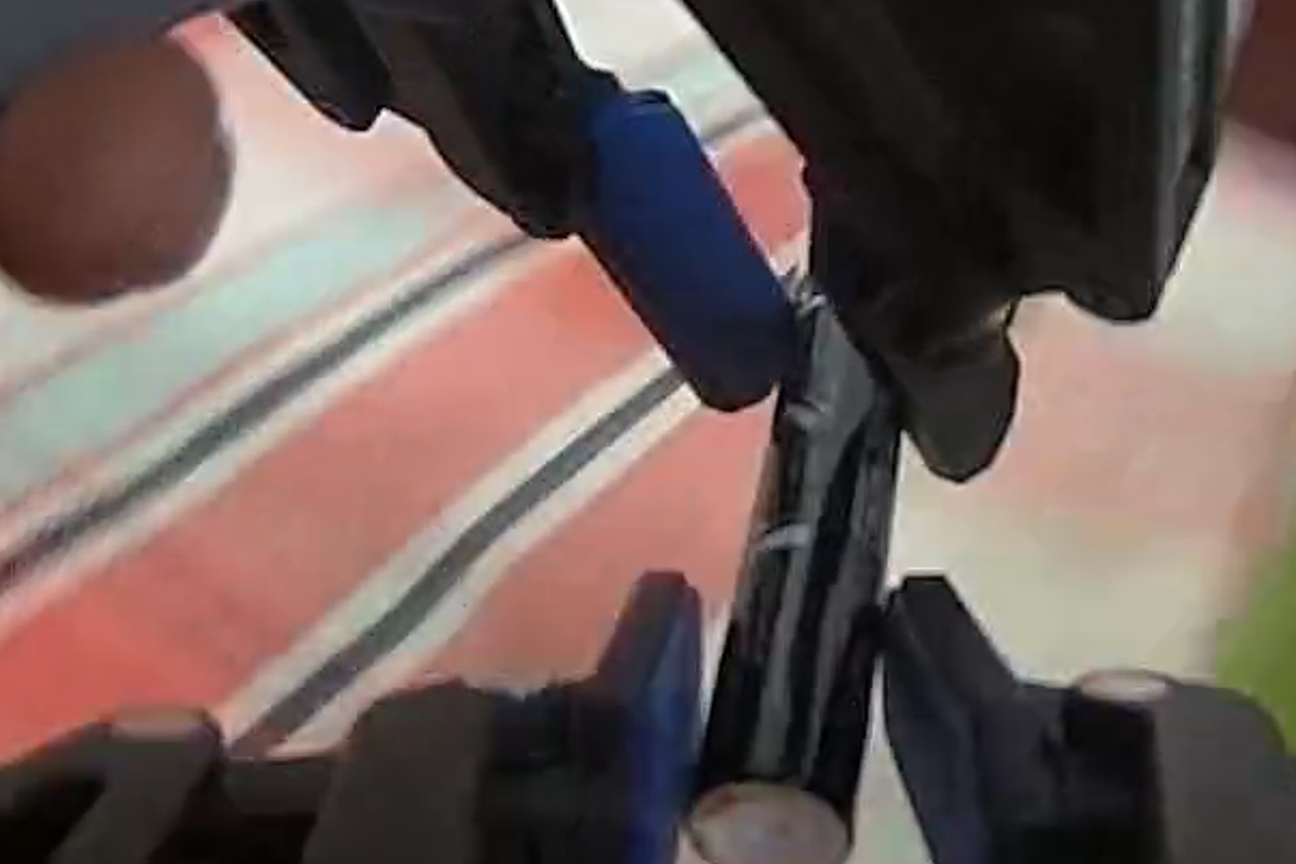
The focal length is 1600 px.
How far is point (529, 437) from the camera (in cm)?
27.6
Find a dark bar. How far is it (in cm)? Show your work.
Location: (798, 648)
Edges: (738, 581), (878, 605)
Size in pixels = √((878 - 738)² + (605 - 581)²) = 142 px
Actual size ≈ 1.2 cm
Distance from the camera = focal length × actual size / size in pixels = 1600 × 1.2 / 142 = 13.5 cm
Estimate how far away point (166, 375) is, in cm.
26.2
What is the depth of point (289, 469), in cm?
25.0
